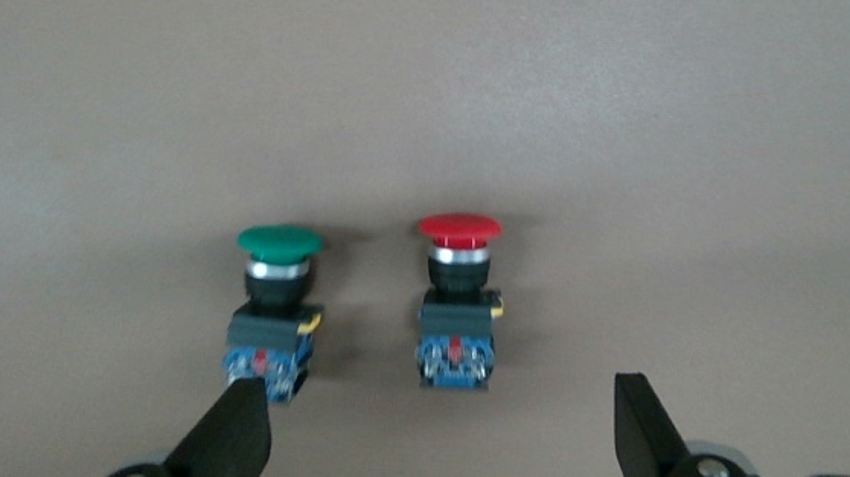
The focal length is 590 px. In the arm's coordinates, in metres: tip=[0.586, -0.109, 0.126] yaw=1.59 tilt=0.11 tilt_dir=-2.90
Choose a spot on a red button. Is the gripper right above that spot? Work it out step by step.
Red button: pixel (457, 230)
Where the gripper would land: (461, 294)
Error right in the image ~ -0.001 m
Error up in the image ~ 0.031 m
Image right, in the arm's axes = (cos(yaw), sin(yaw)) = (cos(1.59), sin(1.59)) = (-0.019, 1.000)
Image up, in the arm's axes = (-sin(yaw), cos(yaw)) = (-1.000, -0.019)
Move = error right * image right + error up * image up = -0.001 * (-0.019, 1.000) + 0.031 * (-1.000, -0.019) = (-0.031, -0.002) m
Target = tip + move = (0.586, -0.109) + (-0.031, -0.002) = (0.555, -0.111) m
Length of the move = sqrt((-0.031)**2 + (-0.002)**2) = 0.031 m
Lined up (within 0.02 m)? 0.031 >= 0.02, so no
